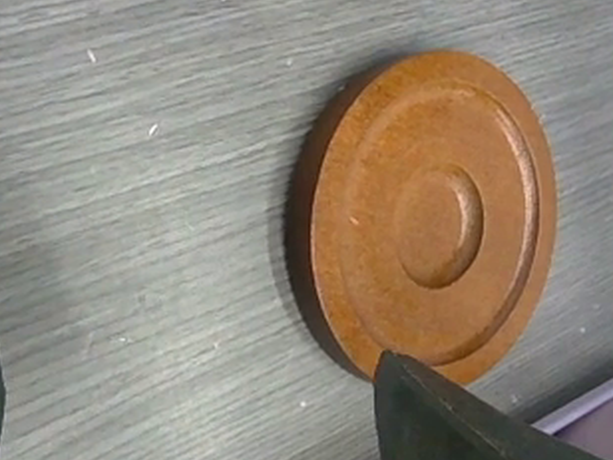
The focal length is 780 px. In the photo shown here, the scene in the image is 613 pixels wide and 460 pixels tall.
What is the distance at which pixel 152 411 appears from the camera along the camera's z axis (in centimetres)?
20.9

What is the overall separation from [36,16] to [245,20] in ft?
0.197

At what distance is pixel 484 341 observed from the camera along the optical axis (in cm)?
27.2

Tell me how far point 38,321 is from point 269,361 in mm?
73

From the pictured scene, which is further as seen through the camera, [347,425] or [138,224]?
[347,425]

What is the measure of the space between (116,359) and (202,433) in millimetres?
36

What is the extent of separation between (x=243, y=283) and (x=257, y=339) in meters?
0.018

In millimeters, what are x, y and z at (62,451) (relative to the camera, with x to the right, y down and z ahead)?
(-63, 58, 194)

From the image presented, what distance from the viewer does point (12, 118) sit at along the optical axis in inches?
7.18

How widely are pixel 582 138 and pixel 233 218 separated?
157 mm

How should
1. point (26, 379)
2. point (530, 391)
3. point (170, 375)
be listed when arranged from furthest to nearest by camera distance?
point (530, 391)
point (170, 375)
point (26, 379)

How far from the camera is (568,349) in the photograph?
317 mm

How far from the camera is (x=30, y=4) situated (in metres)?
0.184

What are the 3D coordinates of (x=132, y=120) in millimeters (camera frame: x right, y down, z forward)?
(-46, -29, 201)

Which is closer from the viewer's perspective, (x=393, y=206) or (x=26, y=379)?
(x=26, y=379)

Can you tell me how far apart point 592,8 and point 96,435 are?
239 millimetres

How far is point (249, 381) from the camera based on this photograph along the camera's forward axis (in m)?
0.228

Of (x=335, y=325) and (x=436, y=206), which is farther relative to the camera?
(x=436, y=206)

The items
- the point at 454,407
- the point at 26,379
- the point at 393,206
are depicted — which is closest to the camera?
the point at 454,407

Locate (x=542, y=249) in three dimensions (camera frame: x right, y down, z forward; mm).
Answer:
(81, 7, 286)

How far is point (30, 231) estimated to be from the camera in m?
0.186

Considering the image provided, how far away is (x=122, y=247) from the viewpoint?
0.661ft

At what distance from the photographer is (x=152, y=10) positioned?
0.667 feet
